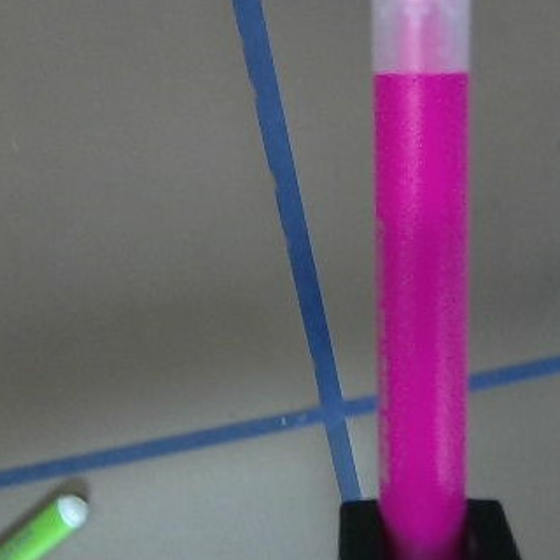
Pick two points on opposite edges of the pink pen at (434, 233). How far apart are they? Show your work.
Real size ≈ 1.4 cm
Endpoints: (377, 233), (466, 233)
Size in pixels = 466 - 377 = 89 px
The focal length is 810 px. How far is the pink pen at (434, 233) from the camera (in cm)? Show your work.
Distance from the camera = focal length · real size / size in pixels = 810 · 1.4 / 89 = 12.7 cm
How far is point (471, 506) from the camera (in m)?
0.15
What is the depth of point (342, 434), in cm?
38.4
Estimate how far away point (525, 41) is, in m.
0.31
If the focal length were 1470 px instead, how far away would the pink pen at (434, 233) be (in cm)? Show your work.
Distance from the camera = focal length · real size / size in pixels = 1470 · 1.4 / 89 = 23.1 cm
